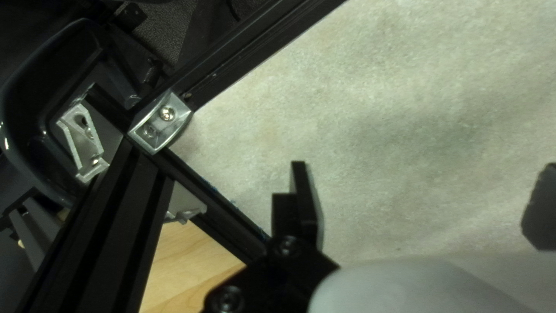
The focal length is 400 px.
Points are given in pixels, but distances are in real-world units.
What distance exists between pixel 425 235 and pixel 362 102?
131 mm

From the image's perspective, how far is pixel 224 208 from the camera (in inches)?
10.28

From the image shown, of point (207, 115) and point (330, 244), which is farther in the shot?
point (330, 244)

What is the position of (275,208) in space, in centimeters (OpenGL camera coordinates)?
(-0.1, -1.7, -13.1)

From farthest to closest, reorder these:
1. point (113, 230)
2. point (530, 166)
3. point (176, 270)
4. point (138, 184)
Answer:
point (176, 270), point (530, 166), point (138, 184), point (113, 230)

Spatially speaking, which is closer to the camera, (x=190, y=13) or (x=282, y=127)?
(x=282, y=127)

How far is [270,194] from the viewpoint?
27.2 cm

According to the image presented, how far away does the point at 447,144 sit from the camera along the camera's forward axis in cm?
25.4

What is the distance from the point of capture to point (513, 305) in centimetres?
7.2

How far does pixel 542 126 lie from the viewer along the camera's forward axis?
0.819 ft

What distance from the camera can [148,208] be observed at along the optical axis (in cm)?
20.2

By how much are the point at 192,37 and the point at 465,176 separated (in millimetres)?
846

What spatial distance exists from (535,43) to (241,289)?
0.209 metres

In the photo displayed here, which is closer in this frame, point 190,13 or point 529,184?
point 529,184

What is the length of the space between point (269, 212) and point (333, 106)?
93 mm

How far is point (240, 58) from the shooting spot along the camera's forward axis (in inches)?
8.38

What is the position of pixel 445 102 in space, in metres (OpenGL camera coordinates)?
(0.097, 0.031, -0.236)

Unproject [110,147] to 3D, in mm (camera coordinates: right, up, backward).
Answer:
(-86, 5, -198)

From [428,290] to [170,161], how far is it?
187mm

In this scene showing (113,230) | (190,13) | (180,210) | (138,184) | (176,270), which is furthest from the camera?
(190,13)

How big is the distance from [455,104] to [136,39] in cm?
106.5

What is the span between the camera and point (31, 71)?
23.5 centimetres

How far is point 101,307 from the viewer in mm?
150
